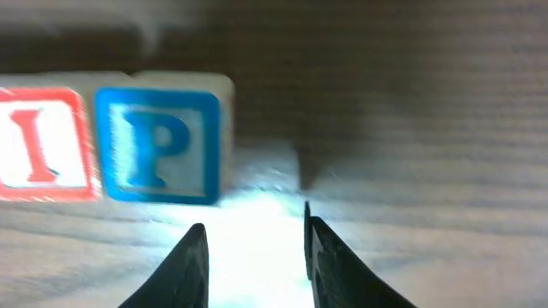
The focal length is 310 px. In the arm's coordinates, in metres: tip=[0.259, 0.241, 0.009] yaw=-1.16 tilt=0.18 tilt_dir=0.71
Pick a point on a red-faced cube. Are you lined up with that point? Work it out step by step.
Red-faced cube: at (28, 120)
Where the gripper would land: (253, 215)
Error right in the image ≈ -0.054 m
Error up in the image ≈ 0.042 m
Image right, in the arm's axes = (cos(yaw), sin(yaw)) = (cos(-1.16), sin(-1.16)) = (0.399, -0.917)
Image up, in the arm's axes = (-sin(yaw), cos(yaw)) = (0.917, 0.399)
Move = error right · image right + error up · image up = -0.054 · (0.399, -0.917) + 0.042 · (0.917, 0.399) = (0.017, 0.066) m
New position = tip + move = (0.259, 0.241) + (0.017, 0.066) = (0.276, 0.307) m
Length of the move = √(0.017² + 0.066²) = 0.068 m
Lined up (within 0.02 m)? 0.068 ≥ 0.02, so no
